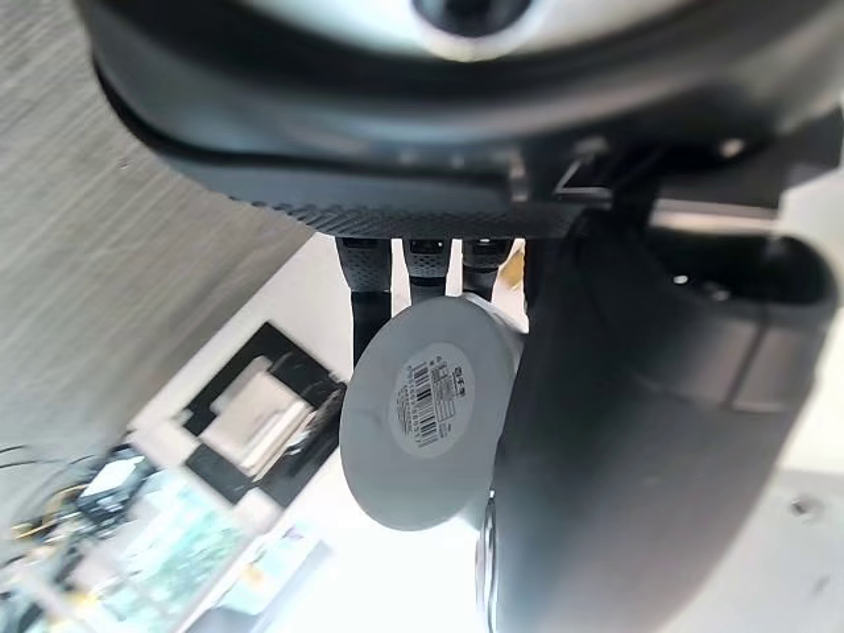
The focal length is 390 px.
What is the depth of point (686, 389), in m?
0.044
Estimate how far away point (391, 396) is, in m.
0.124
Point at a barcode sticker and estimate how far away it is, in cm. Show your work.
Location: (431, 401)
Edges: (431, 346), (431, 456)
Apparent span = 456 - 346 = 110 px
Physical span ~ 3.1 cm
Depth = focal length * physical span / apparent span = 390 * 3.1 / 110 = 11.0 cm
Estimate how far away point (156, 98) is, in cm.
4.6
